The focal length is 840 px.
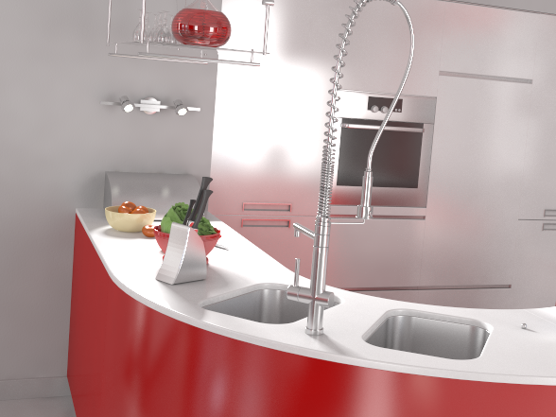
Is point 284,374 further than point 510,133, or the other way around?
point 510,133

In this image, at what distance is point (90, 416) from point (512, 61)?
2859 mm

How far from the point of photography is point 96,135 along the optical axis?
390cm

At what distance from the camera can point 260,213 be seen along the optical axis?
4202 millimetres

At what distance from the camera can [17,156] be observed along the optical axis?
3.81 m

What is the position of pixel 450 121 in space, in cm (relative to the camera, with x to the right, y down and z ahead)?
(93, -47, 445)

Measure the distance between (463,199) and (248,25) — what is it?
1.53m

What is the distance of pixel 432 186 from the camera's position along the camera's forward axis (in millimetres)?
4480

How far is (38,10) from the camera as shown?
373cm

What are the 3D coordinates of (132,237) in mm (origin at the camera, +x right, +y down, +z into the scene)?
(-560, 112, 3334)

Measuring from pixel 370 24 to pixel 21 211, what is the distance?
1.90 m

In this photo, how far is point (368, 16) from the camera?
420cm

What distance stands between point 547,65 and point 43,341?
3006mm

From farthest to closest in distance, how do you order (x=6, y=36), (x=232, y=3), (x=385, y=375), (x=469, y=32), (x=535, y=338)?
(x=469, y=32) → (x=232, y=3) → (x=6, y=36) → (x=535, y=338) → (x=385, y=375)

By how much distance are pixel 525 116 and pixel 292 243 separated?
151 centimetres

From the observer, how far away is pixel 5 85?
12.3ft

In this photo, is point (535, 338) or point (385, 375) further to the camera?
point (535, 338)

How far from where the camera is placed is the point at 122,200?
3696mm

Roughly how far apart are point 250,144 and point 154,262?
1319 millimetres

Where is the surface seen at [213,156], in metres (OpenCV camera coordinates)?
(-0.31, -0.25, 4.08)

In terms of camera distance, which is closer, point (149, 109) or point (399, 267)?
point (149, 109)

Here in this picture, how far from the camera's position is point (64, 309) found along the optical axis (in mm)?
3986

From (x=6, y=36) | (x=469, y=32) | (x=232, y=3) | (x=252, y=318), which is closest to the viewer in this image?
(x=252, y=318)
